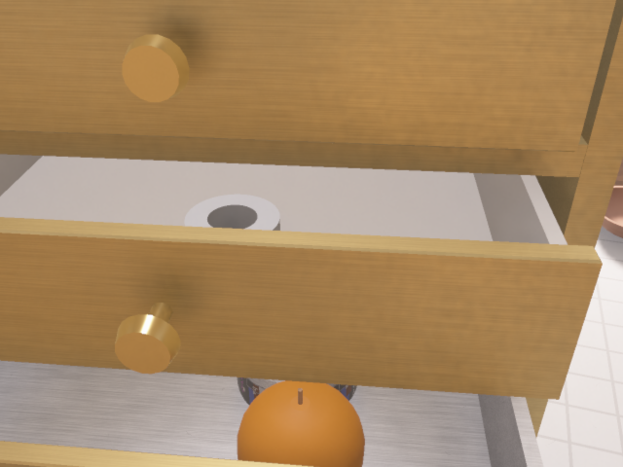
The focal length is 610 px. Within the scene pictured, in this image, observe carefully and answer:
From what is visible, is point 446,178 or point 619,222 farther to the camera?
point 619,222

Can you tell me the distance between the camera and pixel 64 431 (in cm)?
39.4

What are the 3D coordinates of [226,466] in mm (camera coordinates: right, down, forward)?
(-39, 108, 282)

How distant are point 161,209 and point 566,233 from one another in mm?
265

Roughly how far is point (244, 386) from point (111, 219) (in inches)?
5.79

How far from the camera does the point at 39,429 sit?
1.298 feet

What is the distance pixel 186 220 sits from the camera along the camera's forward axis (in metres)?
0.384

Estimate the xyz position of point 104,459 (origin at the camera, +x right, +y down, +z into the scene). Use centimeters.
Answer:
(-9.7, 10.6, 28.5)

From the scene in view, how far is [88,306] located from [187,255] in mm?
60

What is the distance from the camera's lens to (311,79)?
27.4cm

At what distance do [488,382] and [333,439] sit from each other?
8.7 cm

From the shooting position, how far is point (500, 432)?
0.354 meters

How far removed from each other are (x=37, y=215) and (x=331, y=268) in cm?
26.3

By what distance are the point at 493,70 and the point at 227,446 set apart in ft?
0.892

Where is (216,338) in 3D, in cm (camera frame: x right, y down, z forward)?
(-4.5, 4.9, 28.7)

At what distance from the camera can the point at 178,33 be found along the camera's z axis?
26.8cm

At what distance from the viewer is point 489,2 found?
9.83 inches

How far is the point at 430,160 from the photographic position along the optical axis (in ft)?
0.994

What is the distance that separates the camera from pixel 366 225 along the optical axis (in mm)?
416
